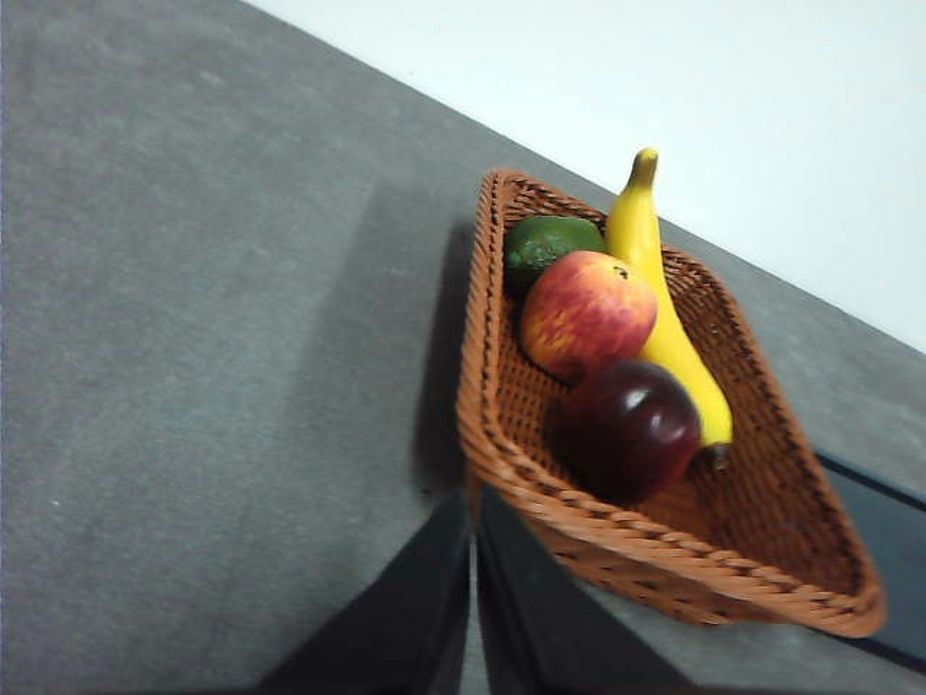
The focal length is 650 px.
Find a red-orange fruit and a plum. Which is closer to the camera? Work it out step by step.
Red-orange fruit: pixel (585, 313), depth ~ 33.6 cm
Plum: pixel (633, 427), depth ~ 28.4 cm
Comparison: 28.4 < 33.6
Answer: plum
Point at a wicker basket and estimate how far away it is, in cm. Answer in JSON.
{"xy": [501, 436], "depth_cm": 22.9}
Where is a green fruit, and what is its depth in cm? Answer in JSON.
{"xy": [547, 245], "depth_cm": 39.1}
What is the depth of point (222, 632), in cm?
20.1
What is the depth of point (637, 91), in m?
0.680
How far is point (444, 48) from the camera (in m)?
0.662
